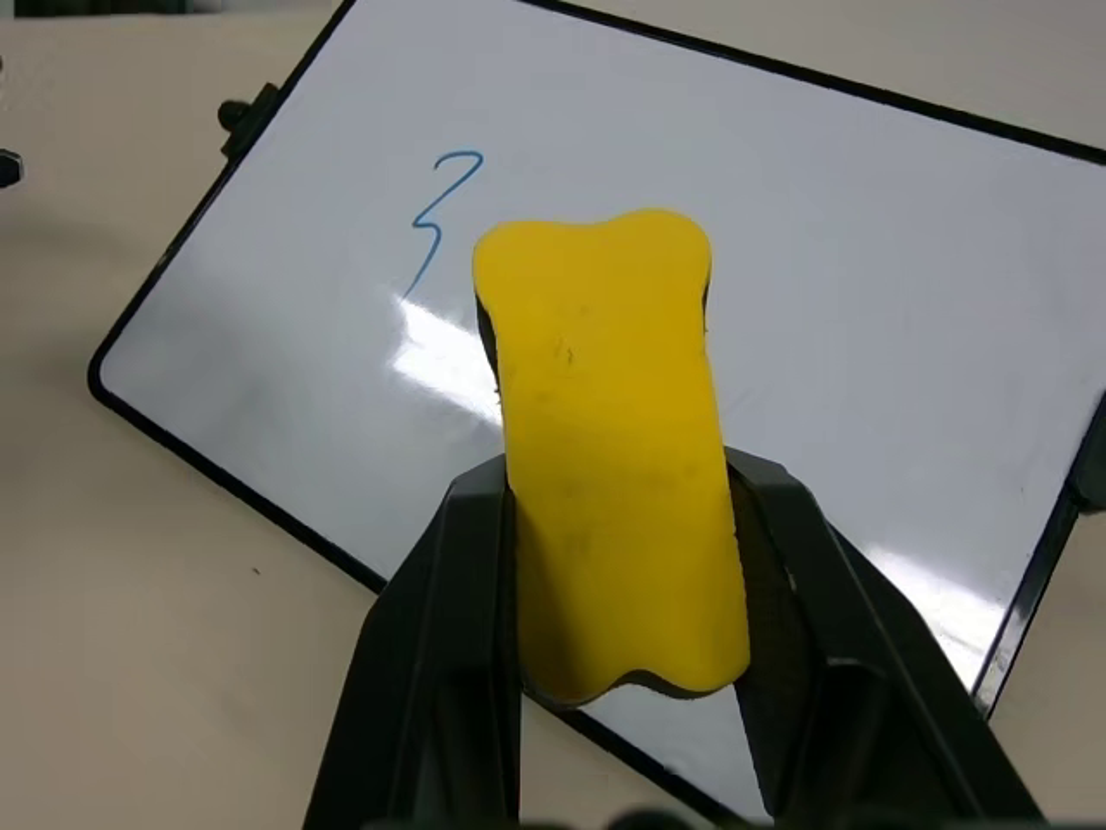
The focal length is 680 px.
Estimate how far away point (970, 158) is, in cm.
19.7
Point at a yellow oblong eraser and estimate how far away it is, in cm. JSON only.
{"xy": [631, 592], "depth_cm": 8.0}
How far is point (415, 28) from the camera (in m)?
0.245
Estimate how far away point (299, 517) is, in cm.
20.3
